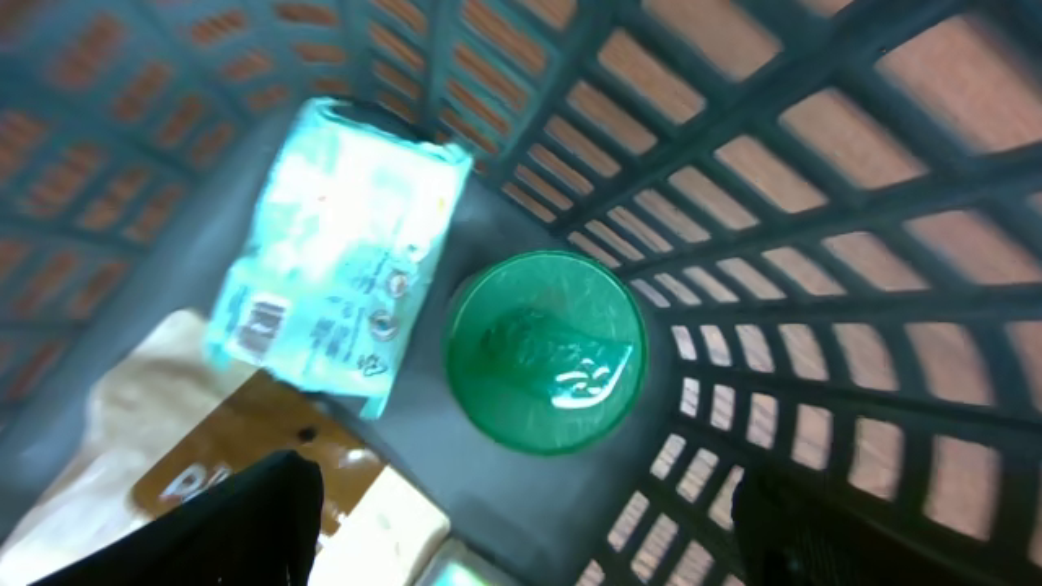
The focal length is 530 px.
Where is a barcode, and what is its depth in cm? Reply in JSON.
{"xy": [258, 327], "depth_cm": 21.2}
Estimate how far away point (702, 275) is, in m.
0.189
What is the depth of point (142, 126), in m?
0.169
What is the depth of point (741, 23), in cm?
8.9
